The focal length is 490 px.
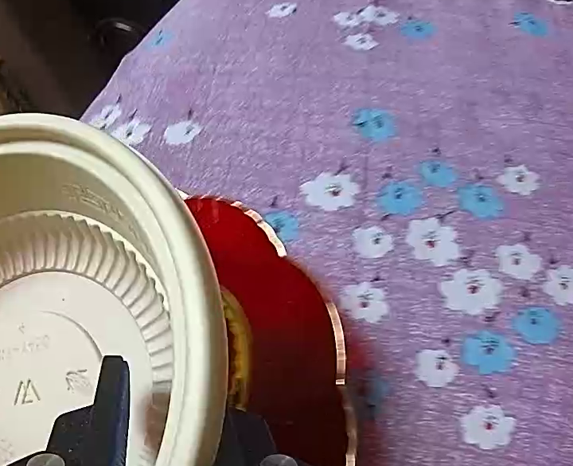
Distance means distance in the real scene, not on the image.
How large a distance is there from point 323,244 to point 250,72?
0.131 meters

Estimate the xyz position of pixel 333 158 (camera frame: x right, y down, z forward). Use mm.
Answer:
(25, -39, 254)

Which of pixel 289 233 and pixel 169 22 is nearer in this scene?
pixel 289 233

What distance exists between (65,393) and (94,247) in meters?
0.047

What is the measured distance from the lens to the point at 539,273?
20.0 centimetres

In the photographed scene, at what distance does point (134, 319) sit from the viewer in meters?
0.137

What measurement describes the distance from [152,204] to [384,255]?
0.449 feet

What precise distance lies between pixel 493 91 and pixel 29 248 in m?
0.253

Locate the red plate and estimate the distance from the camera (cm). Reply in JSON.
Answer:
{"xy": [286, 330], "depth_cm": 15.4}

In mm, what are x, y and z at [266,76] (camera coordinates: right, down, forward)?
(-9, -96, 293)

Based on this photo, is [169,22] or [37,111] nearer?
[169,22]

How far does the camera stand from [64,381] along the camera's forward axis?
0.443 ft

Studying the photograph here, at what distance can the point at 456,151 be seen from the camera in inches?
9.58

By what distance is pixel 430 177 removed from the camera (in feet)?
0.779

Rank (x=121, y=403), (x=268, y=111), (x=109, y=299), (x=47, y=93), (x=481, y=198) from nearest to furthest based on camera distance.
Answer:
(x=121, y=403) < (x=109, y=299) < (x=481, y=198) < (x=268, y=111) < (x=47, y=93)

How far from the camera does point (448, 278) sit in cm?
20.8

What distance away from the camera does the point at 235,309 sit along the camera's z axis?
144mm

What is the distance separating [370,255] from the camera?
8.69 inches
